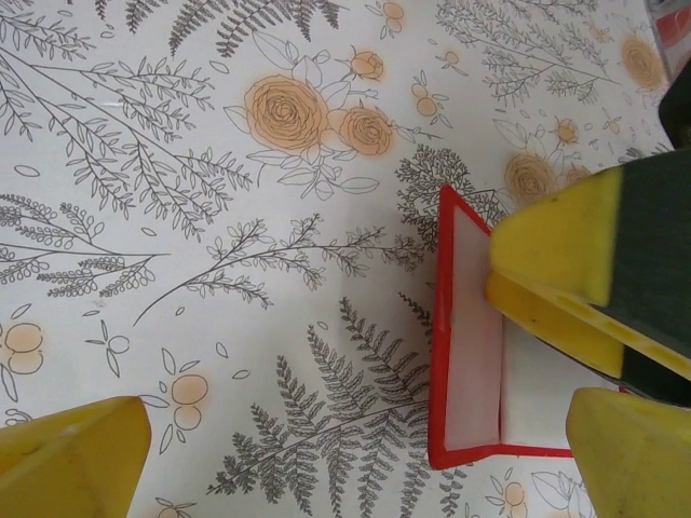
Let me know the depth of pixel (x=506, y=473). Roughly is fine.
Around 20 centimetres.

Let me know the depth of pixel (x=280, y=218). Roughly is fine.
Around 19 centimetres.

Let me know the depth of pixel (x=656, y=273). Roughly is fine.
Around 9 centimetres.

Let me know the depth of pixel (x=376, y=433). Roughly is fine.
Around 18 centimetres.

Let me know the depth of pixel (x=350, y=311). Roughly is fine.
Around 19 centimetres.

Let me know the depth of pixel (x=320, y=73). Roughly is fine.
Around 21 centimetres.

